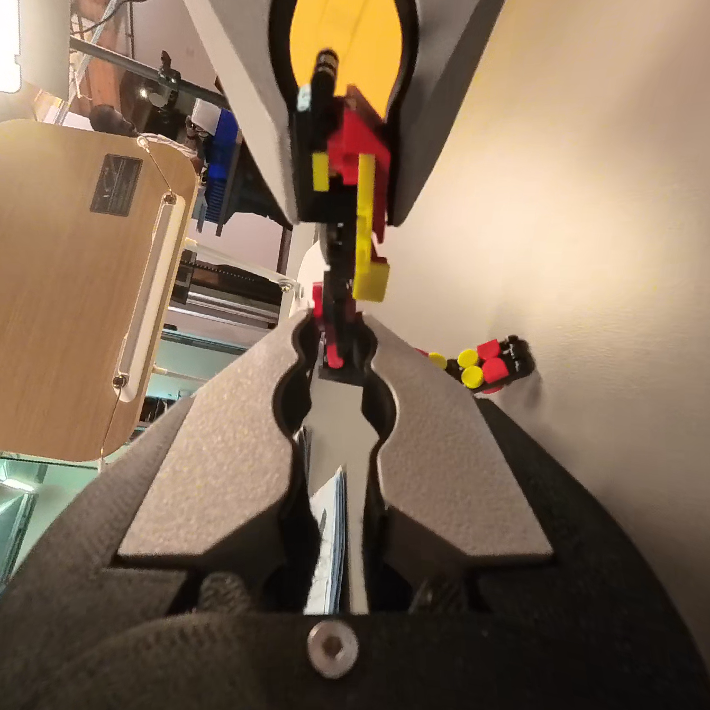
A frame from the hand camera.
depth from camera for the point at (x=626, y=144)
(in cm)
Answer: 13.7
depth from camera for the beige table at (x=655, y=235)
(in cm)
Answer: 12.1
depth from camera for the light wooden board at (x=39, y=290)
(in cm)
Answer: 40.9
